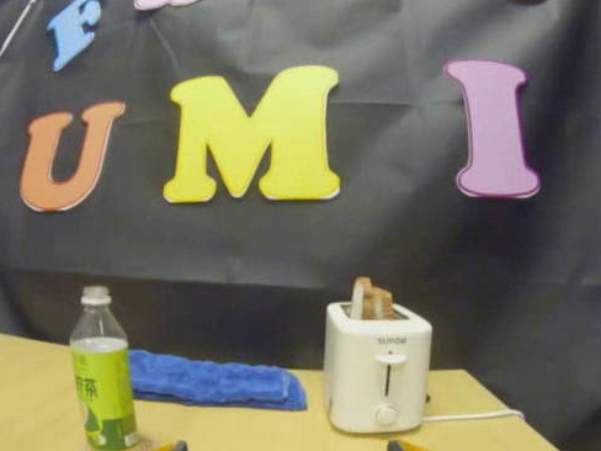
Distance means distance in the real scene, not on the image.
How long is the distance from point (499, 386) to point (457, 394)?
130mm

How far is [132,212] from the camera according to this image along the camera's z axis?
2.701ft

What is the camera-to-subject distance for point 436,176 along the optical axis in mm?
659

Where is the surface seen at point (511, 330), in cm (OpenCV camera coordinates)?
(38.0, 20.1, 61.3)

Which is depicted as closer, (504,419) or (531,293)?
(504,419)

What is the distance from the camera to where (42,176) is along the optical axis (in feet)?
3.003

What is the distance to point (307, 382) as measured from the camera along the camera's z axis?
0.643 metres

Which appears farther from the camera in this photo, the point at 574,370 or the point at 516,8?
the point at 516,8

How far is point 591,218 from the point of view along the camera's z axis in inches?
22.74

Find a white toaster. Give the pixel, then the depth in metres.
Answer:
(375, 382), 0.431 metres

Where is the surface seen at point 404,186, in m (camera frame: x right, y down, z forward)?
(0.181, -0.080, 0.674)

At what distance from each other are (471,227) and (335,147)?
294 mm

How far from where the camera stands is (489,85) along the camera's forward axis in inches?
25.20

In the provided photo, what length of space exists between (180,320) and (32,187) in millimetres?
630

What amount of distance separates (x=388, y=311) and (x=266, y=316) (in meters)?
0.280

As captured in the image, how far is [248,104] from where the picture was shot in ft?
2.591

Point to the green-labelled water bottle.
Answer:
(100, 398)

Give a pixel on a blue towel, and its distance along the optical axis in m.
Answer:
(211, 380), 0.583 m

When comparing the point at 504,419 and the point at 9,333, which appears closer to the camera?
the point at 504,419

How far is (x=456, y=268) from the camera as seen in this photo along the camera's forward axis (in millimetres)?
649
